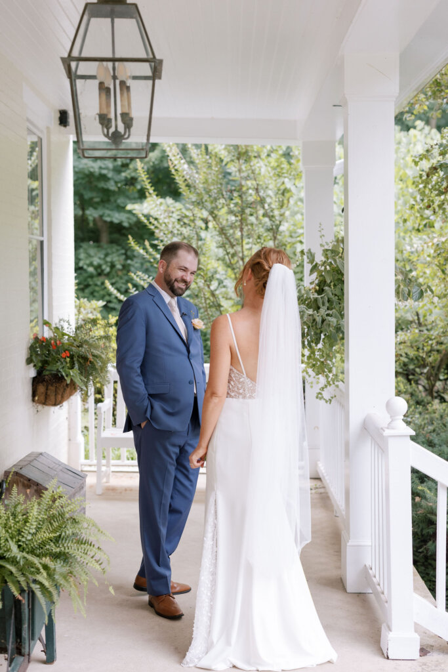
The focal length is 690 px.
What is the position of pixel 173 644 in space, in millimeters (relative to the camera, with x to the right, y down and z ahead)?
(-221, 1351, 3018)

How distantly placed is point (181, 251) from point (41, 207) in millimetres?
2681

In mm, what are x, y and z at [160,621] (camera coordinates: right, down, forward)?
(-303, 1357, 3283)

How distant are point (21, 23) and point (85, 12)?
59.2 inches

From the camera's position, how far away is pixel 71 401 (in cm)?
629

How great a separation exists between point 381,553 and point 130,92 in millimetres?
2344

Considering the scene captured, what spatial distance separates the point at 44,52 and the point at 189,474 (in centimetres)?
279

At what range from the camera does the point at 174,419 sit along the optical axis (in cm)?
339

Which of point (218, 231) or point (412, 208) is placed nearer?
point (412, 208)

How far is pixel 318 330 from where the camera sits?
4086 millimetres

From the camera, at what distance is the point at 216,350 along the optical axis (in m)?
2.84

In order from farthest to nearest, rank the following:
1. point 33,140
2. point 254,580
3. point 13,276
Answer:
point 33,140, point 13,276, point 254,580

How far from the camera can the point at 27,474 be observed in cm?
423

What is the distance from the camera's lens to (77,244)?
41.7 feet

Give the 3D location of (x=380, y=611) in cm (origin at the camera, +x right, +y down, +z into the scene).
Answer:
(76, 134, 335)

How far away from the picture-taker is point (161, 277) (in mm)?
3547

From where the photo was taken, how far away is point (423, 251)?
6.45m

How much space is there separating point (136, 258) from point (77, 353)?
25.5 ft

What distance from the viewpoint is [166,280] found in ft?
11.5

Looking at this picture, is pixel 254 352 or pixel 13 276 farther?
pixel 13 276

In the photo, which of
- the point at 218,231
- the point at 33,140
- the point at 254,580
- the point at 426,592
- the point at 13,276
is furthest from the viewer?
the point at 218,231

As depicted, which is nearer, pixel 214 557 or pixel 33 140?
pixel 214 557

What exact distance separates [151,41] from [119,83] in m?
1.55
